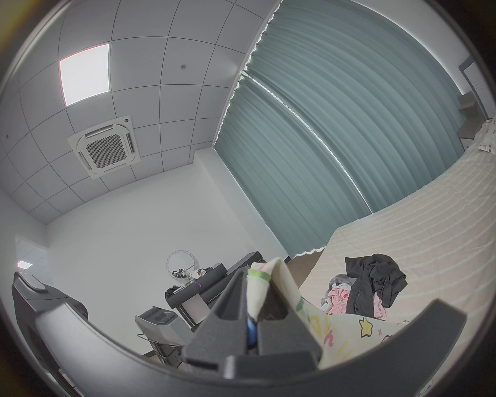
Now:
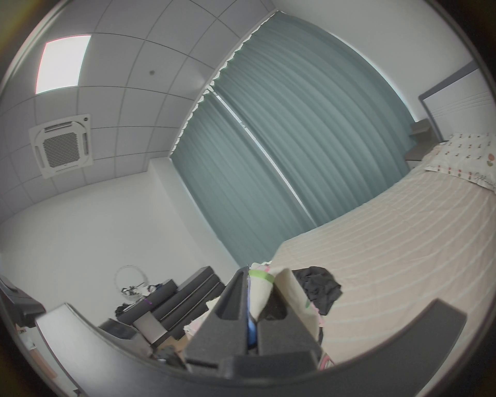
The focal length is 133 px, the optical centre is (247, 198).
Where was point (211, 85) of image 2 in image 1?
[245, 70]
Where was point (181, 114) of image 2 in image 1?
[219, 103]
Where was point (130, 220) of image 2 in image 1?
[181, 209]
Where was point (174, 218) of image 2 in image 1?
[223, 205]
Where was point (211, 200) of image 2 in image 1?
[259, 186]
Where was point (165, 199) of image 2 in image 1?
[213, 188]
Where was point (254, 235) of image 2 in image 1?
[304, 221]
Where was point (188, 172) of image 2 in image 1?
[234, 160]
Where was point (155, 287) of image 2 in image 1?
[205, 270]
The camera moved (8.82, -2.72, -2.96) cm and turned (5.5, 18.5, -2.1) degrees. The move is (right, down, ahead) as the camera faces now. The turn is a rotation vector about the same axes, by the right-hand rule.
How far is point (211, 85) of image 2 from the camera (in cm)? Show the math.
Same point in image 1: (245, 70)
Lens distortion: too large to triangulate
Depth by eye ≈ 167.6 cm
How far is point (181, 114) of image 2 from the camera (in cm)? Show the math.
Same point in image 1: (219, 103)
Lens distortion: too large to triangulate
Depth by eye ≈ 192.6 cm
